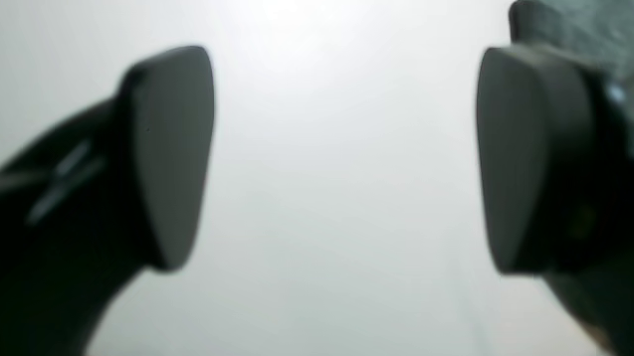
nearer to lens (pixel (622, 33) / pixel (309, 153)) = pixel (309, 153)
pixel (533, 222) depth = 82 millimetres
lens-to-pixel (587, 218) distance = 79 millimetres
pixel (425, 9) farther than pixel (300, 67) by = 34 millimetres
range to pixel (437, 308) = 225 millimetres
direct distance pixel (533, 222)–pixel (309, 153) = 137 millimetres
